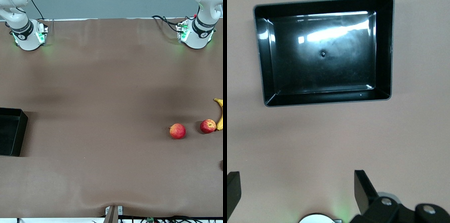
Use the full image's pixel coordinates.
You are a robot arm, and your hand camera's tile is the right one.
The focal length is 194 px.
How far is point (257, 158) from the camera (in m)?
0.633
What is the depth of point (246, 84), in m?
0.578
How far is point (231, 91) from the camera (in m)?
0.583
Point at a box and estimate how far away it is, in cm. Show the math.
Position in the image: (264, 63)
Opposite edges: (259, 56), (392, 47)
Size in the image = sqrt((392 - 259)^2 + (56 - 47)^2) = 133 px
Physical size ≈ 33.0 cm
Distance from the camera = focal length * physical size / size in the image = 194 * 33.0 / 133 = 48.1 cm
